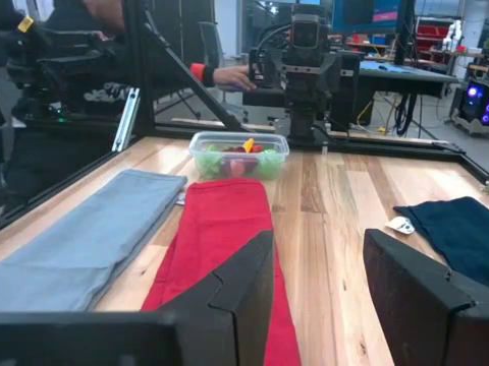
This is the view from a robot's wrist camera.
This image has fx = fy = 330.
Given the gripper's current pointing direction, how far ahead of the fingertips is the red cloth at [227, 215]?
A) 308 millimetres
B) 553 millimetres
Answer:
A) 308 millimetres
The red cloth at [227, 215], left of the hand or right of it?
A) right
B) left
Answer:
B) left
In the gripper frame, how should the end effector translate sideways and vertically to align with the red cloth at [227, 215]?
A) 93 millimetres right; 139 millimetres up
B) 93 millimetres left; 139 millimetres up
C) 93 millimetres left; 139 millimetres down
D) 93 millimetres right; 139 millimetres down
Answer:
C) 93 millimetres left; 139 millimetres down
